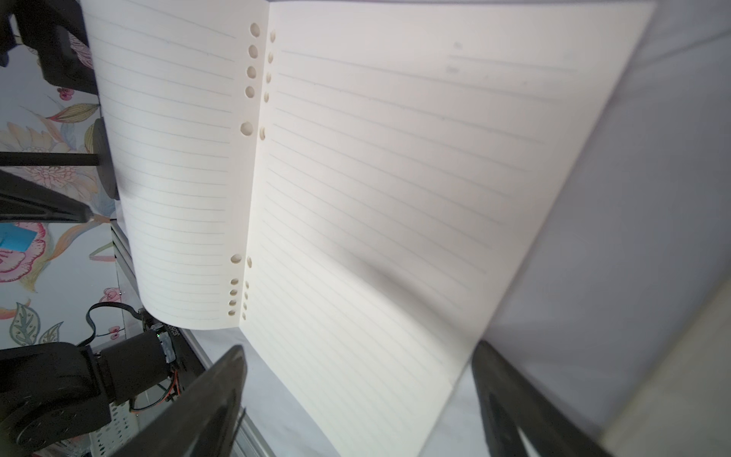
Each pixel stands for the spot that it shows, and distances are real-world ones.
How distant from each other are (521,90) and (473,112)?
1.3cm

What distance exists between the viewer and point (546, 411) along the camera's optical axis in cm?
6.4

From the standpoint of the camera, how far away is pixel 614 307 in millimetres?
71

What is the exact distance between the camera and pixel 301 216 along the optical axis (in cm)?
13.8

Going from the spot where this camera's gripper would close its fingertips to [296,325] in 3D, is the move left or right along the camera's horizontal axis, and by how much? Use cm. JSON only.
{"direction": "left", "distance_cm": 3.8}

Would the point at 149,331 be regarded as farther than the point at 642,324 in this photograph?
Yes

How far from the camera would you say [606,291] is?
71 mm

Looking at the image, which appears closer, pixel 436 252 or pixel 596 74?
pixel 596 74

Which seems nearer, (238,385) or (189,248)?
(238,385)

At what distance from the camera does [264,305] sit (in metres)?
0.176

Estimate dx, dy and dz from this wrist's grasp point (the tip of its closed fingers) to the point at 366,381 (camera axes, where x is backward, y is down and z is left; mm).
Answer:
(-34, 25, -3)

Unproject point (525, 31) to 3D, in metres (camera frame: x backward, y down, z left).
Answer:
(-0.072, -0.050, -0.047)

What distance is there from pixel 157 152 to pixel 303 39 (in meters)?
0.097

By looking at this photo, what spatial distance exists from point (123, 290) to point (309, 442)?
54.6 centimetres

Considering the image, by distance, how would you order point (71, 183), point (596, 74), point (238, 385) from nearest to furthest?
1. point (596, 74)
2. point (238, 385)
3. point (71, 183)

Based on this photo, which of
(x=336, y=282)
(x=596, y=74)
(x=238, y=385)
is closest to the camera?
(x=596, y=74)

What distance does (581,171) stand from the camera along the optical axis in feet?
0.231

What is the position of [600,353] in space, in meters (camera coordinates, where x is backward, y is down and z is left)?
(-0.074, 0.036, -0.070)

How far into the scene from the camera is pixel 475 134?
0.272 feet

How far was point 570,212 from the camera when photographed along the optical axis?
7.3cm

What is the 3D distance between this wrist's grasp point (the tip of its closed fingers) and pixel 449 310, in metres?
0.039

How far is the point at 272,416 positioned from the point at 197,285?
4.44 inches

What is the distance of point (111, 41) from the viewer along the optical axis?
12.2 centimetres

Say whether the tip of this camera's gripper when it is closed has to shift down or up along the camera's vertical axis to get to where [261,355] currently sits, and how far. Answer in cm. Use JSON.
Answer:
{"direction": "down", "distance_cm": 4.2}

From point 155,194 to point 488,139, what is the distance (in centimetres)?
17.3

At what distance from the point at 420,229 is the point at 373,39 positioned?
2.75 inches

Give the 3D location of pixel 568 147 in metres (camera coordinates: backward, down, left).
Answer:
(-0.071, -0.019, -0.059)
